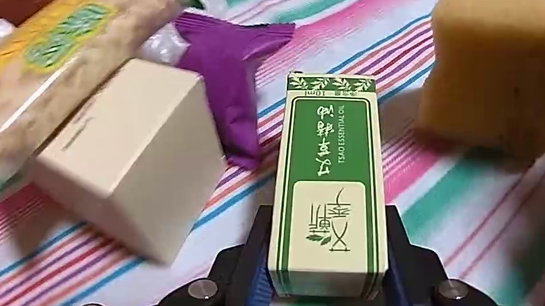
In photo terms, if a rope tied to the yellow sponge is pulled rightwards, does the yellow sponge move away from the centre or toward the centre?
Away from the centre.

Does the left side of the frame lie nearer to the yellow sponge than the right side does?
No.

